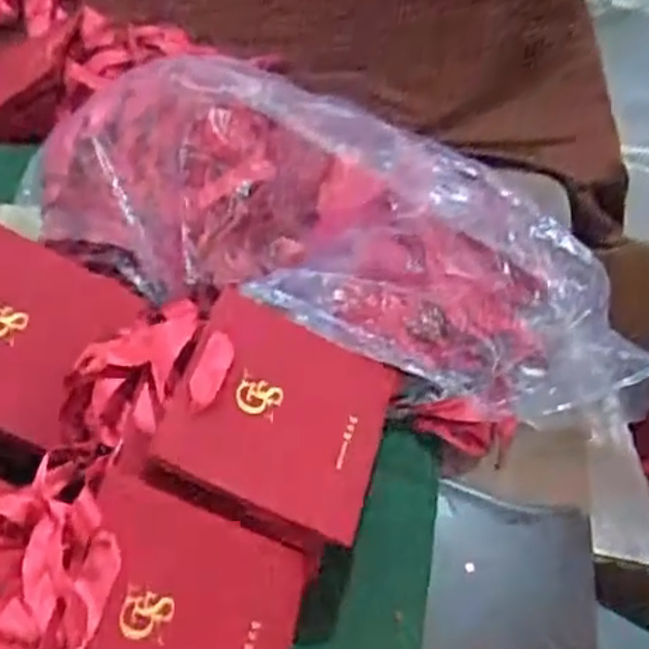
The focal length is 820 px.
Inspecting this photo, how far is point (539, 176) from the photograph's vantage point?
785 mm

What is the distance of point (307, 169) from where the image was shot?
69.9 cm

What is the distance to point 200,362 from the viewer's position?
523 millimetres

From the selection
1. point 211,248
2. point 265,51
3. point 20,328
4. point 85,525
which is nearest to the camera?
point 85,525

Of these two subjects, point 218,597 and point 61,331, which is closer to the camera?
point 218,597

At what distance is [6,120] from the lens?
2.670 feet

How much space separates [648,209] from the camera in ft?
4.665

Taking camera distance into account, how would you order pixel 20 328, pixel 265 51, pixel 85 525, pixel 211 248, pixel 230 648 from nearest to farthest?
pixel 85 525, pixel 230 648, pixel 20 328, pixel 211 248, pixel 265 51

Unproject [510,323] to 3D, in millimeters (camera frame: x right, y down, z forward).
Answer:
(137, -1, 613)

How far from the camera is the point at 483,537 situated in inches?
23.23

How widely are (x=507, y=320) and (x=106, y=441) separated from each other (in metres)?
0.301

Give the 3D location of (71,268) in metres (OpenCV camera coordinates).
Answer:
(-0.188, -0.042, 0.605)

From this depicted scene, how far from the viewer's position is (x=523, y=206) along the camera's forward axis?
2.096ft

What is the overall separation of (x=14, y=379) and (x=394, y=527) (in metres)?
0.288

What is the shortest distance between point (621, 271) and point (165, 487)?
1.860ft

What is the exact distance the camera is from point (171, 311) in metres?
0.556

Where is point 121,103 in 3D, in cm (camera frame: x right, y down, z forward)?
(-15.8, -17.2, 64.3)

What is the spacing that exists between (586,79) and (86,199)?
62.8 cm

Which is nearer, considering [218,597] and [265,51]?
[218,597]

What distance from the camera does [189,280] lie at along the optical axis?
62.4cm

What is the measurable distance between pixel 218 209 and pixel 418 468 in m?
0.243

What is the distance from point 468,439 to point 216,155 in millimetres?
285

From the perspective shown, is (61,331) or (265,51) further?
(265,51)
